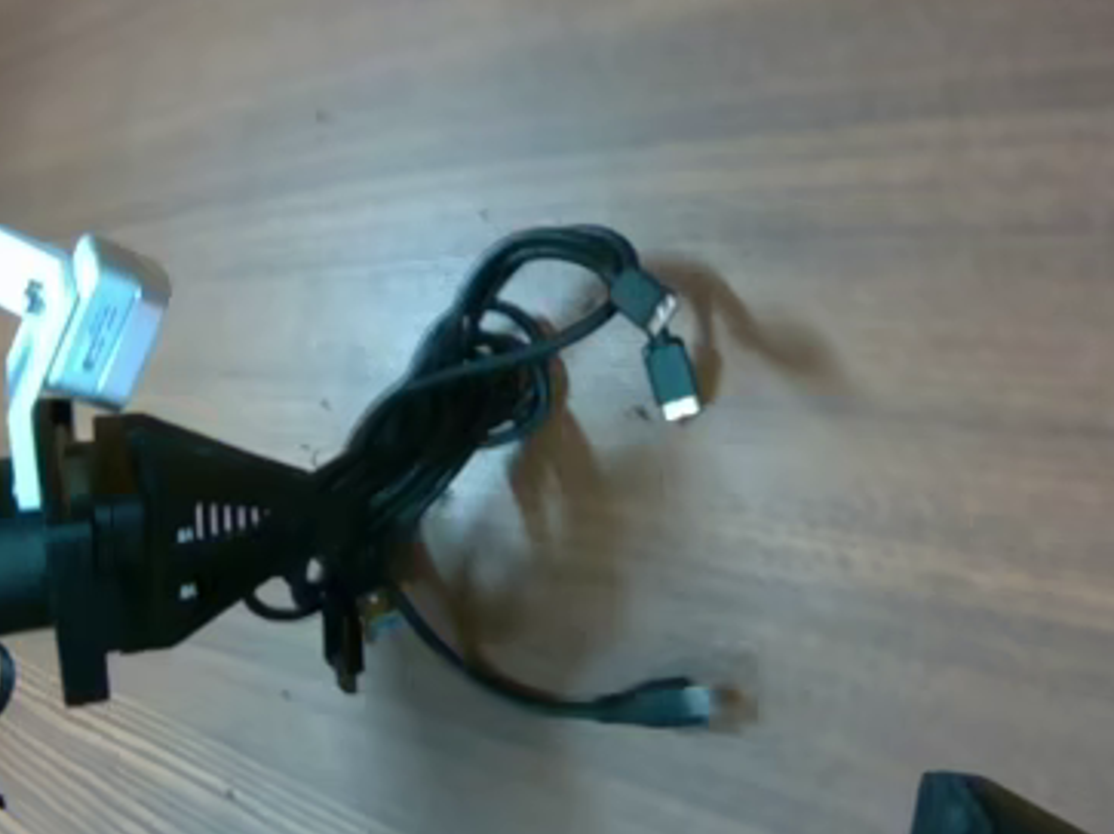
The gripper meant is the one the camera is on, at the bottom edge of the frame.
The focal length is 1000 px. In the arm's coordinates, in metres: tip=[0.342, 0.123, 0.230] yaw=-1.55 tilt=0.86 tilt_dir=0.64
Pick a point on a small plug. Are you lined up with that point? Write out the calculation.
Small plug: at (670, 369)
Going straight down, the gripper lands at: (913, 737)
Gap right in the picture ≈ -0.065 m
Gap up in the picture ≈ 0.121 m
Picture right, in the arm's axes = (cos(yaw), sin(yaw)) = (cos(-1.55), sin(-1.55)) = (0.021, -1.000)
Picture up, in the arm's axes = (-sin(yaw), cos(yaw)) = (1.000, 0.021)
Move = gap right × picture right + gap up × picture up = -0.065 × (0.021, -1.000) + 0.121 × (1.000, 0.021) = (0.120, 0.068) m
New position = tip + move = (0.342, 0.123) + (0.120, 0.068) = (0.462, 0.191) m
Length of the move = √(0.120² + 0.068²) = 0.138 m
Lined up (within 0.02 m)? 0.138 ≥ 0.02, so no
